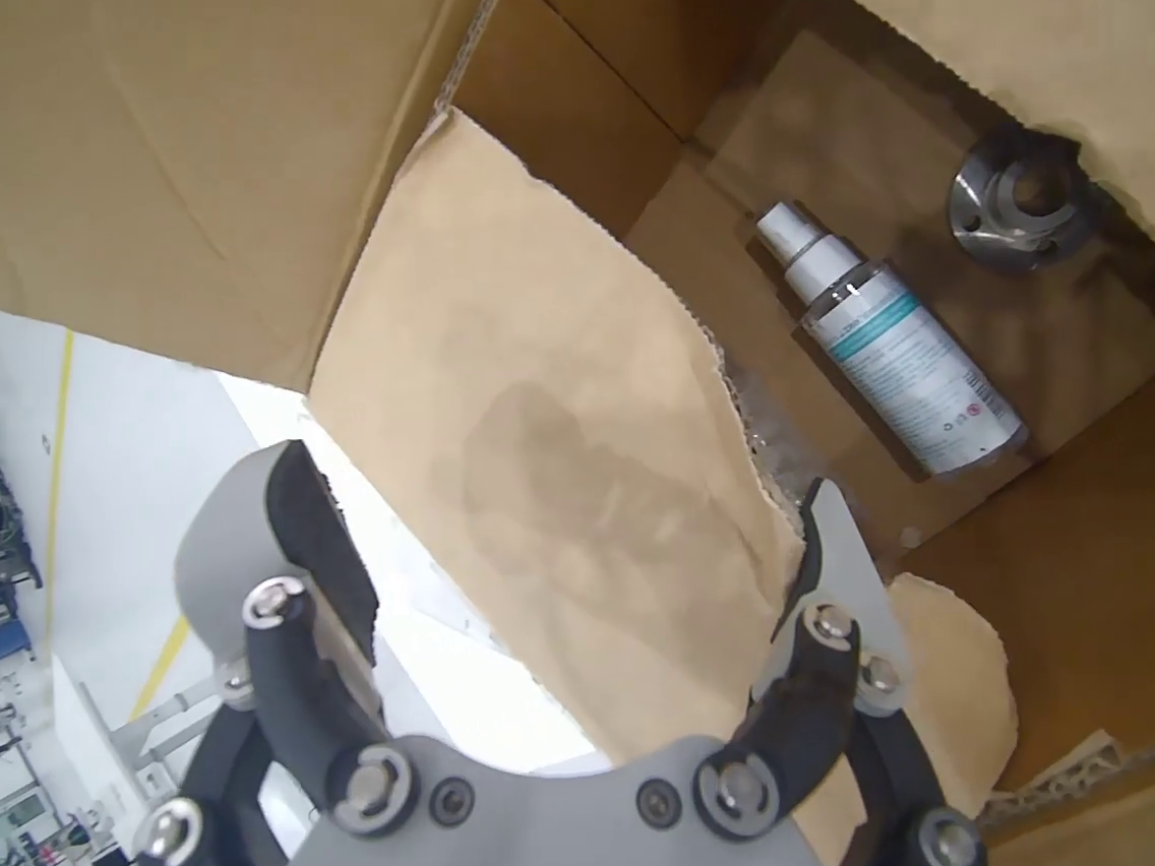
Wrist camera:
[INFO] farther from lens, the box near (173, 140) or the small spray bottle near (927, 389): The small spray bottle.
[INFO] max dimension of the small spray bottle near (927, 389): 6 in.
